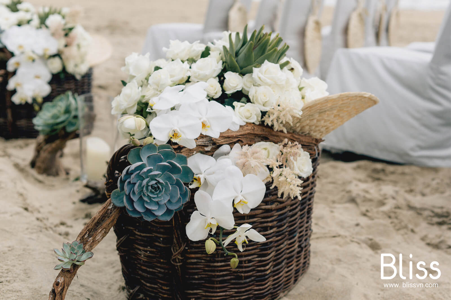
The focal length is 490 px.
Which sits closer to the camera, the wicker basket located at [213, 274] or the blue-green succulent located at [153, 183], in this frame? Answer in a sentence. Of the wicker basket located at [213, 274] and the blue-green succulent located at [153, 183], the camera is closer to the blue-green succulent.
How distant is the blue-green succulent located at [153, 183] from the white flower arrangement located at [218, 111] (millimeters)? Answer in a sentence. Measured point to point, the white flower arrangement located at [218, 111] and the blue-green succulent located at [153, 183] are 168 mm apart.
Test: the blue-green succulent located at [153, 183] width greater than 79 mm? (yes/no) Yes.
